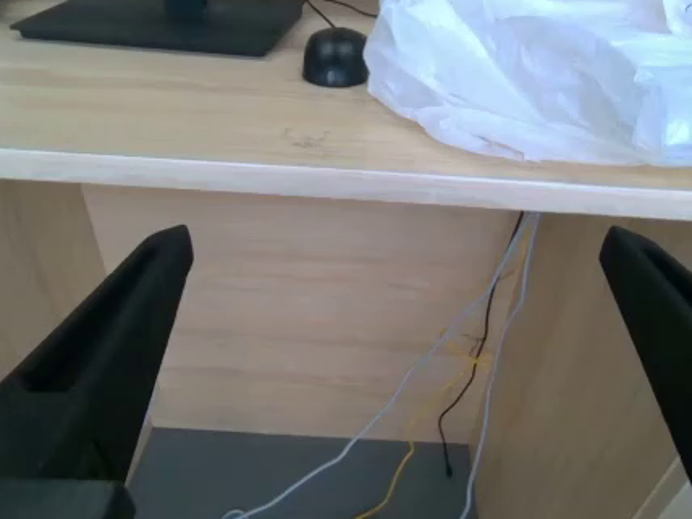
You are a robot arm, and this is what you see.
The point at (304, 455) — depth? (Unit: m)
1.123 m
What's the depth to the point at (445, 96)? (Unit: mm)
334 mm
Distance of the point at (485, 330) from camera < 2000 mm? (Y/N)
Y
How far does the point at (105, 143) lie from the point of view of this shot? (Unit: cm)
33.1 cm
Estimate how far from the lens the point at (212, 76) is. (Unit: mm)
416 mm
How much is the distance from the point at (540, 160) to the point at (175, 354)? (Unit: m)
0.903 m
